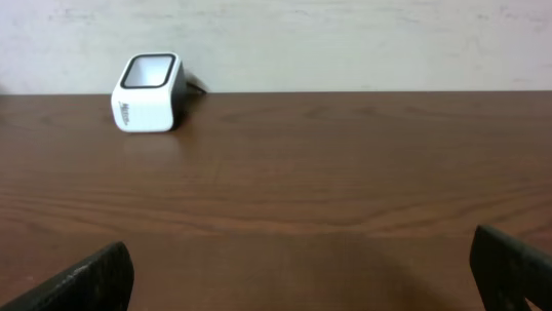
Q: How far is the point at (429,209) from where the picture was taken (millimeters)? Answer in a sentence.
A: The depth of the point at (429,209) is 337 millimetres.
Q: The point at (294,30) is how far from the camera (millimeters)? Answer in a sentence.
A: The range from the camera to the point at (294,30) is 545 millimetres.
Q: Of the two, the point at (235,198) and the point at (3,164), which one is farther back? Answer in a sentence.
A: Between the point at (235,198) and the point at (3,164), the object deeper in the scene is the point at (3,164).
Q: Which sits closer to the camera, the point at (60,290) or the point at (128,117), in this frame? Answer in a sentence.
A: Between the point at (60,290) and the point at (128,117), the lens is nearest to the point at (60,290).
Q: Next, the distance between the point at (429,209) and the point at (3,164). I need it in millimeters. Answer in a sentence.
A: The distance from the point at (429,209) to the point at (3,164) is 527 millimetres.
